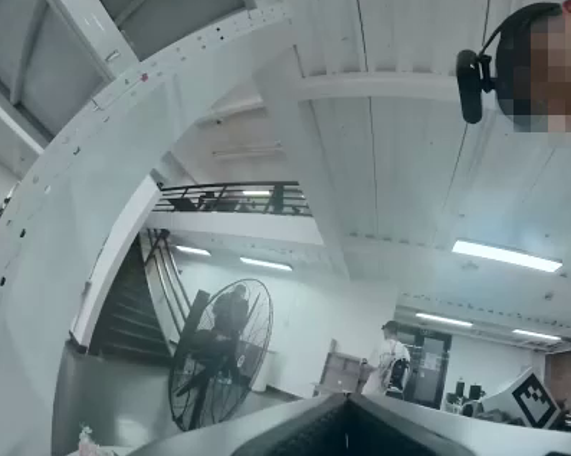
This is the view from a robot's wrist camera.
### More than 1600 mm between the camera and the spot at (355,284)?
Yes

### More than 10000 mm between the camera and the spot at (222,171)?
No

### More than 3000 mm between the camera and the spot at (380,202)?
No

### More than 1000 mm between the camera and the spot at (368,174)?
Yes

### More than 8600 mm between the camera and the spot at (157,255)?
No

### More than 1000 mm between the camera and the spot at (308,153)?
Yes

